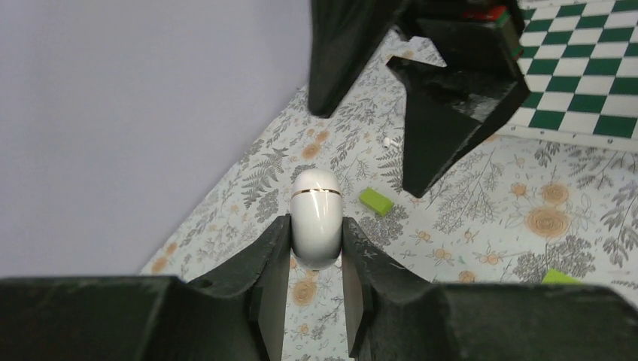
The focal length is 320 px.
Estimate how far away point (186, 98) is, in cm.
63.5
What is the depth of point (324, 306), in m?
0.444
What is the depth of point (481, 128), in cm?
16.5
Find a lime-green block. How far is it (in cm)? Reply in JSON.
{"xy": [371, 197], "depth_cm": 50.3}
